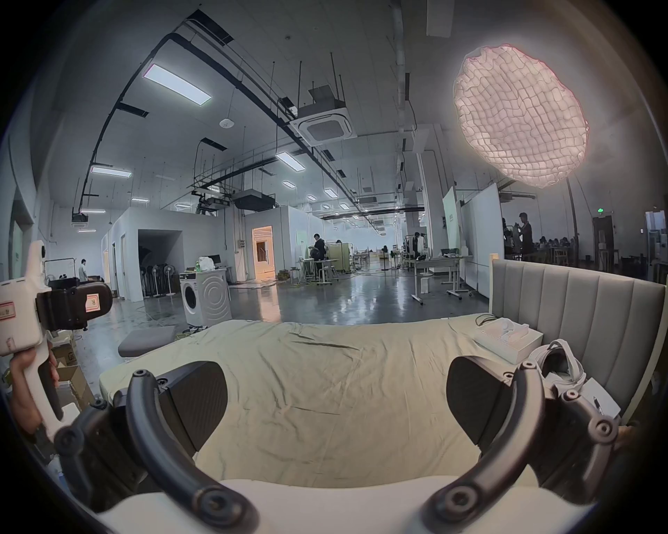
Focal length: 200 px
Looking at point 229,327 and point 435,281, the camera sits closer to point 229,327.
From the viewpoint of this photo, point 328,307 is three hundred sixty-two centimetres away.
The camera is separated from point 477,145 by eighty-eight centimetres.
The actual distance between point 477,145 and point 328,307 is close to three hundred thirty centimetres.
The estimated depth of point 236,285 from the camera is six hundred eighty centimetres.
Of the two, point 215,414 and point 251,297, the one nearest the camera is point 215,414.
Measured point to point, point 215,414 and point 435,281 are five hundred forty centimetres apart.
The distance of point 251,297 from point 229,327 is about four hundred four centimetres.
